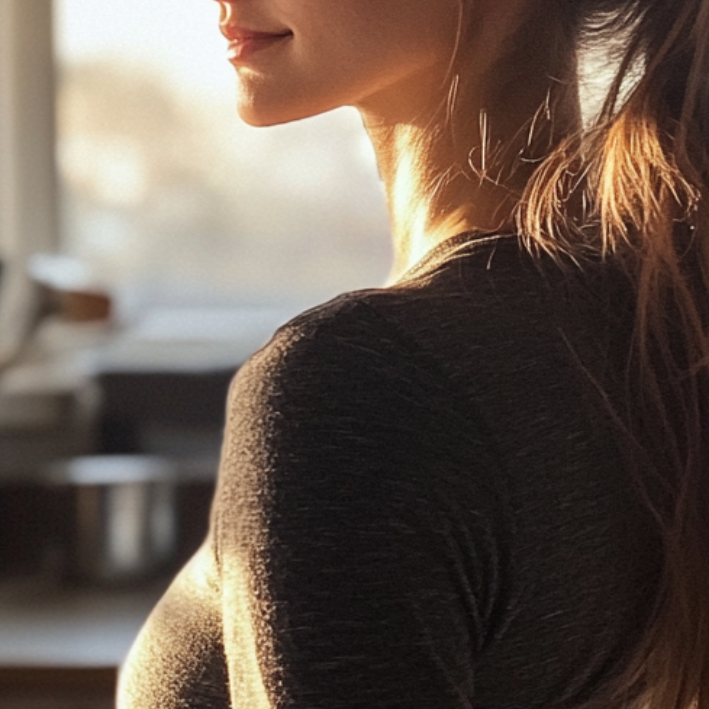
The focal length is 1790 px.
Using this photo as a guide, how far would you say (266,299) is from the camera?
2695 mm

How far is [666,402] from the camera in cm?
72

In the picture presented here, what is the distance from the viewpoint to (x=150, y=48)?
2.71 m

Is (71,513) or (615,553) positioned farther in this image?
(71,513)

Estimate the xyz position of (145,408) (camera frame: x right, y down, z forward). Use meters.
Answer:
(-0.30, 0.08, 2.60)

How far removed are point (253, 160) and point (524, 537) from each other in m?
2.04

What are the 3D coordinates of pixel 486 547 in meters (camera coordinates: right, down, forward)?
(0.05, 0.07, 0.66)

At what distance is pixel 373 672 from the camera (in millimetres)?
639

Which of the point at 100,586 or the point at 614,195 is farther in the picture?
the point at 100,586

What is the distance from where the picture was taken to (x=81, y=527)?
232 centimetres

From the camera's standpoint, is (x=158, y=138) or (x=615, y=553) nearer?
(x=615, y=553)

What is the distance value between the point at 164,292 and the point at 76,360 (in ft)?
0.54

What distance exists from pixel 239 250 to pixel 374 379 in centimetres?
206

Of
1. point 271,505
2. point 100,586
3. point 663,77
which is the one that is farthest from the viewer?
point 100,586

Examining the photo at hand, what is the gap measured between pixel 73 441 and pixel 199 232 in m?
0.36

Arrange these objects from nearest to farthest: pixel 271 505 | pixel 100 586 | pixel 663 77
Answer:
pixel 271 505 < pixel 663 77 < pixel 100 586

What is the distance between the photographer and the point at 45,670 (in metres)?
1.87

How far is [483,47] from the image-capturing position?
0.79 metres

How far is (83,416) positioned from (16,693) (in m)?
0.75

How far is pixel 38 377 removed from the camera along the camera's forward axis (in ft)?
8.63

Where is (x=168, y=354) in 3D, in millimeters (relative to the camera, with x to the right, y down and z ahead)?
(-272, -1, 2653)

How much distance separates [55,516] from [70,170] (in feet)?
1.81

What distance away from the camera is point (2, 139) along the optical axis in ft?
8.63
